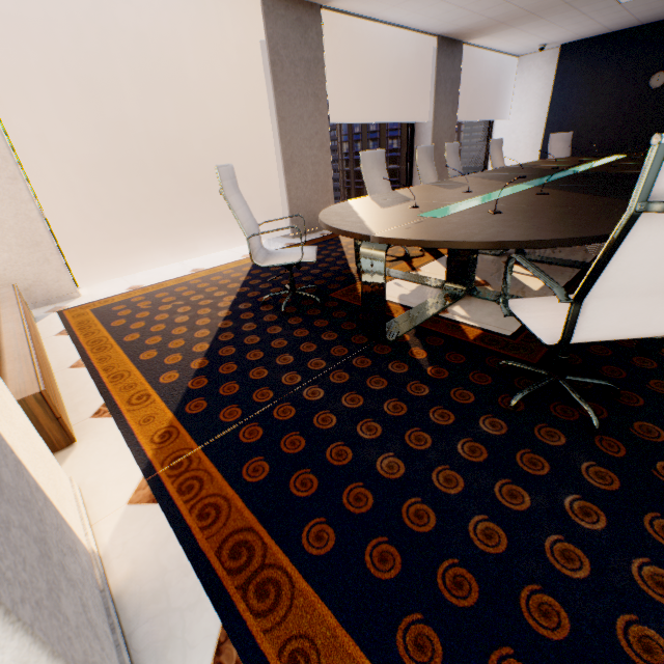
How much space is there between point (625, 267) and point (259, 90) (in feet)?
17.1

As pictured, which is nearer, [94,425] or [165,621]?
[165,621]

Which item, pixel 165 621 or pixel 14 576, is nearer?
pixel 14 576

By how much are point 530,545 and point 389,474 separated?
52cm

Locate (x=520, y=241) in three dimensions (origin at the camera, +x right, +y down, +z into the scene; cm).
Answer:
(93, -45, 164)

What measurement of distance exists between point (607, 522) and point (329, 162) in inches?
223

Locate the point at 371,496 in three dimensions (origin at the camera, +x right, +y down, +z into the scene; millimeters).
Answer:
(157, 648, 1309)

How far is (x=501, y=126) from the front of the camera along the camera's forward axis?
946 cm

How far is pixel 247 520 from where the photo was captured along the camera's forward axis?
4.14 feet

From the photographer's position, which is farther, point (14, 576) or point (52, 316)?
point (52, 316)

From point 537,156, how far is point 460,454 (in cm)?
1065

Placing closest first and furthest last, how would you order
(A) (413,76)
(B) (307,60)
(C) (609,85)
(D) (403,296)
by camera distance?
(D) (403,296) → (B) (307,60) → (A) (413,76) → (C) (609,85)

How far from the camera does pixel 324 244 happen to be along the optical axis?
4945 mm

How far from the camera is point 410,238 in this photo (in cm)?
186

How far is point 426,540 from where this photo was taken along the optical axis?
1149 millimetres

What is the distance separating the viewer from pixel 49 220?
3.69 meters

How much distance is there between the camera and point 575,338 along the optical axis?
130 cm

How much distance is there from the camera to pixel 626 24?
669cm

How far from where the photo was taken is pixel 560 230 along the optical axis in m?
1.75

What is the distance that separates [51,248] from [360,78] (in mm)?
79885

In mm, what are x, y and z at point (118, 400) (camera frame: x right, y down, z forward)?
(-1267, 410, 1973)

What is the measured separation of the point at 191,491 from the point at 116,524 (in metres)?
0.28

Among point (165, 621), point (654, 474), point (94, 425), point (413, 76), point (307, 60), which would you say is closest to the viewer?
point (165, 621)
